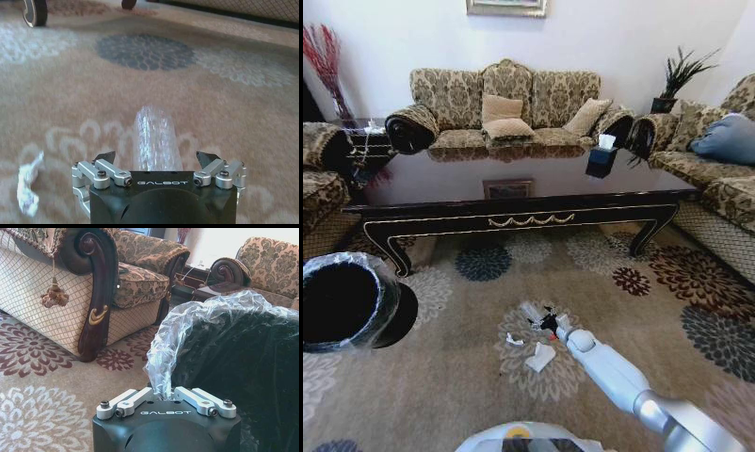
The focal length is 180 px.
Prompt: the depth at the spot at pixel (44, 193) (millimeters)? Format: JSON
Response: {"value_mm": 227}

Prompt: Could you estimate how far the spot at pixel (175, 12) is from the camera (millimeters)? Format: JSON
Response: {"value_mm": 1318}

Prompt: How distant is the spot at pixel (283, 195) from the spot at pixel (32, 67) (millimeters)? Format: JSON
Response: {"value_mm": 597}

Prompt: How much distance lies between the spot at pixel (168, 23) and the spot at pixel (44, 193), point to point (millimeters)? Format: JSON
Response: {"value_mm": 1036}

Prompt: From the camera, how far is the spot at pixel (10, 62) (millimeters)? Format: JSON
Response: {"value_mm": 491}

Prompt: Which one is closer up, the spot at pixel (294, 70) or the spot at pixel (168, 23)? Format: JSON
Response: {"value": "spot at pixel (294, 70)"}

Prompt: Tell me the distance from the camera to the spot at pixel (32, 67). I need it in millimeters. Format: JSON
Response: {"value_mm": 482}

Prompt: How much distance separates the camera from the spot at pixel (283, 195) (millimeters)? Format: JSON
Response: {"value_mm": 256}

